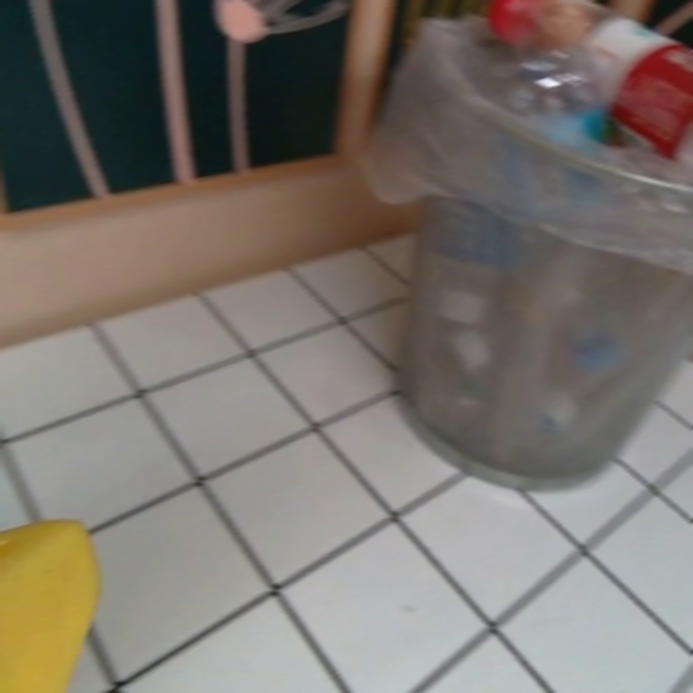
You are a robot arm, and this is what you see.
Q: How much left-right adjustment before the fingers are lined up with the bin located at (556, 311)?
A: 0.087m right.
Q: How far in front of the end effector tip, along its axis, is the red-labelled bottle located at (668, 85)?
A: 0.309m.
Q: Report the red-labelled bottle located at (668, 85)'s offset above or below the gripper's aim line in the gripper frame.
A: 0.024m up.
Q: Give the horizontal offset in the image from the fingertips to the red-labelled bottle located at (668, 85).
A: 0.138m right.
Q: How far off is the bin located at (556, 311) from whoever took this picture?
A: 0.407m.
